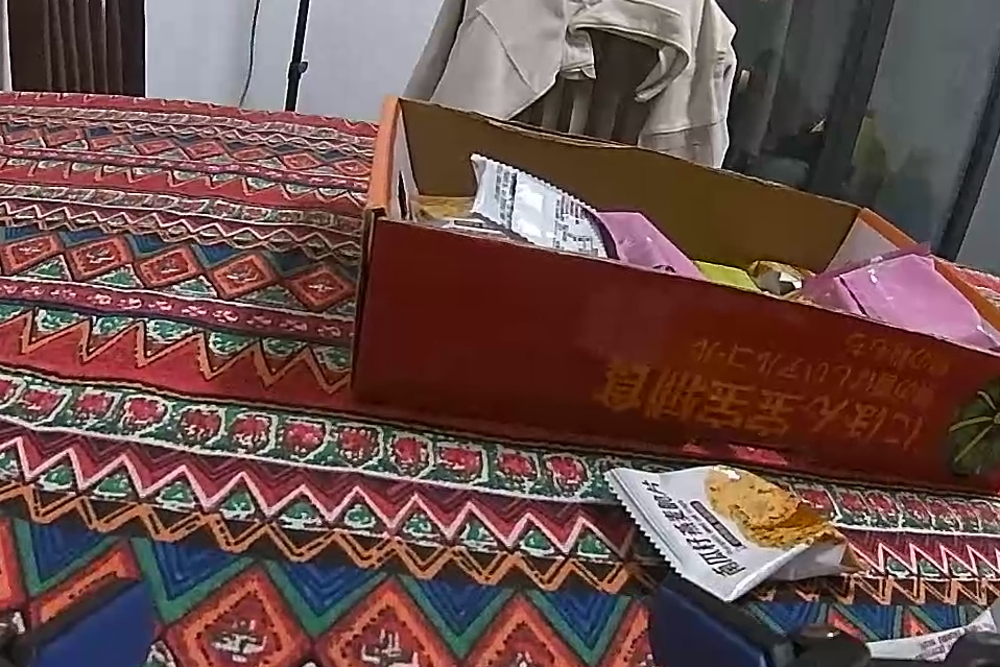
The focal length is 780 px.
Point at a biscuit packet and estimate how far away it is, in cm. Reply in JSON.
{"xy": [724, 528], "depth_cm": 22.9}
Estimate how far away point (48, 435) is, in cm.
23.1
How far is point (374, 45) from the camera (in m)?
1.72
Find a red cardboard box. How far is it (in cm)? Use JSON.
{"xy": [481, 331], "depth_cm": 26.0}
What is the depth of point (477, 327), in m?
0.26
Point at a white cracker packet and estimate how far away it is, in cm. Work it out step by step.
Pixel: (510, 198)
Edges: (477, 182), (612, 249)
Apparent span = √((612 − 477)² + (249 − 182)²) = 151 px
Actual span ≈ 5.7 cm
Depth = focal length × actual span / apparent span = 780 × 5.7 / 151 = 29.4 cm
